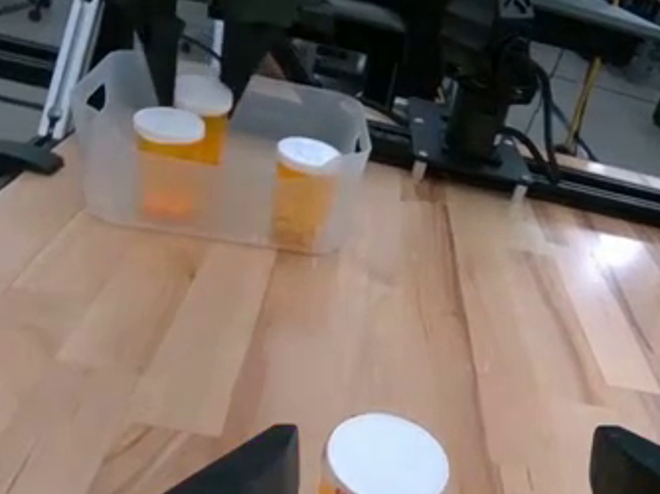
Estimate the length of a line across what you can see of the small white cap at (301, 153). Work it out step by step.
Real size ≈ 3.8 cm
Edge pixels: (276, 149), (332, 160)
Apparent size = √((332 − 276)² + (160 − 149)²) = 57 px
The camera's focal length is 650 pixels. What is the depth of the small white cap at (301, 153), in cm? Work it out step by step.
Depth = focal length × real size / apparent size = 650 × 3.8 / 57 = 43.3 cm
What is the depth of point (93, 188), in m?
0.433
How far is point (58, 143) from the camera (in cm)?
52.1
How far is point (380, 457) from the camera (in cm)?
23.2
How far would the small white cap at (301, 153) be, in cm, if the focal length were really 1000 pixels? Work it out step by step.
Depth = focal length × real size / apparent size = 1000 × 3.8 / 57 = 66.7 cm
